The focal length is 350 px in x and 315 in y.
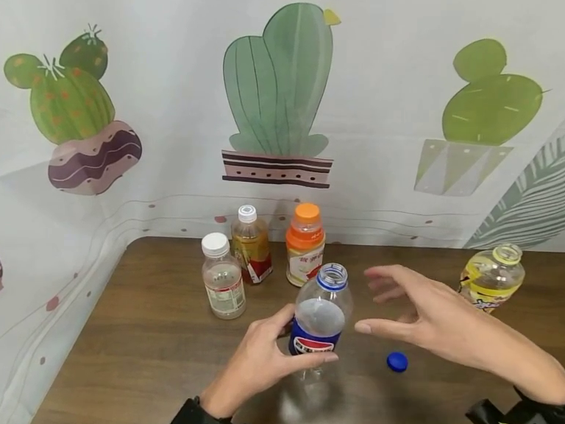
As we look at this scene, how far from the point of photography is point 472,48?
0.450 metres

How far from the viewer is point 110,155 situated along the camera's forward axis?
1.884ft

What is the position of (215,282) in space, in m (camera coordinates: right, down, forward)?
(-0.108, 0.126, 0.562)

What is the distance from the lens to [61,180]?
0.526 meters

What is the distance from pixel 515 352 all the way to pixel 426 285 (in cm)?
8.7

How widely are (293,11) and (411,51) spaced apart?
0.520 feet

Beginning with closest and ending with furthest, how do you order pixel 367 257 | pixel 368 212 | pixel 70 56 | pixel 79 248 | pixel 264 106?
pixel 70 56 < pixel 264 106 < pixel 79 248 < pixel 368 212 < pixel 367 257

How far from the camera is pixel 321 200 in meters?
0.661

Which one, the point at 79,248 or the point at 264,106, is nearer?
the point at 264,106

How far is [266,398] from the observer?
0.529m

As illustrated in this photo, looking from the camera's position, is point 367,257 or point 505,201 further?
point 367,257

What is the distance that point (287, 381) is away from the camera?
1.799 ft

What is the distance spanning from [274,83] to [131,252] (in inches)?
19.75

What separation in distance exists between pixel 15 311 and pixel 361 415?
0.511 metres

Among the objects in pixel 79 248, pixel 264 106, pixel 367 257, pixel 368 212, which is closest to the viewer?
pixel 264 106

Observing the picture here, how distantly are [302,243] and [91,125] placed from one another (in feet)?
1.257

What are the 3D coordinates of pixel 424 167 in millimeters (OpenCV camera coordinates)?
(233, -81, 597)

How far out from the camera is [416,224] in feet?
2.309

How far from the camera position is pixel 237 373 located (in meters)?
0.393

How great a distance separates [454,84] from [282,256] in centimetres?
44.5

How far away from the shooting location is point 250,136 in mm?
566

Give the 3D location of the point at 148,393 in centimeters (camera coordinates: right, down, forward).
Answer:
(-20.3, 30.5, 52.0)
